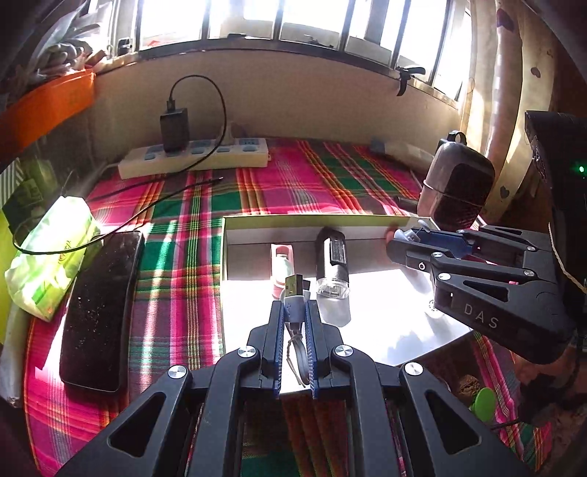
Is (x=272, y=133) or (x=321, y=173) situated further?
(x=272, y=133)

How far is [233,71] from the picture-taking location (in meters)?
0.320

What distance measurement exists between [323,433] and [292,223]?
17.8cm

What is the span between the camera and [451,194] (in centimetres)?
24.5

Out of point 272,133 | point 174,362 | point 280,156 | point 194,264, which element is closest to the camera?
point 174,362

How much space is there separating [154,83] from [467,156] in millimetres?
534

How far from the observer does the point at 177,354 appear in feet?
0.450

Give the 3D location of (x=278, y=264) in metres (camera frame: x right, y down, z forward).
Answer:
(-0.012, 0.011, 0.178)

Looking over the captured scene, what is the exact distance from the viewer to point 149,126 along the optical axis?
0.337m

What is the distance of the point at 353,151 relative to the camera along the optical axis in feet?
1.493

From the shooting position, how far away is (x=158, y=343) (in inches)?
5.49

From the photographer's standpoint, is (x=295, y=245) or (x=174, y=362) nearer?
(x=174, y=362)

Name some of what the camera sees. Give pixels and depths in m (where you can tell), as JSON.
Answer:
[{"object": "white box", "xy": [316, 220], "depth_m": 0.213}, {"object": "USB cable", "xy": [294, 294]}, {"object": "black torch", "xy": [330, 264], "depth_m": 0.188}]

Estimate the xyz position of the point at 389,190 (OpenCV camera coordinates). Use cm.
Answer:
(16.6, -10.2, 35.6)

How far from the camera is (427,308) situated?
0.614 ft

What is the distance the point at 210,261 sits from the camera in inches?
7.84

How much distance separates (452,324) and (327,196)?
0.227 meters
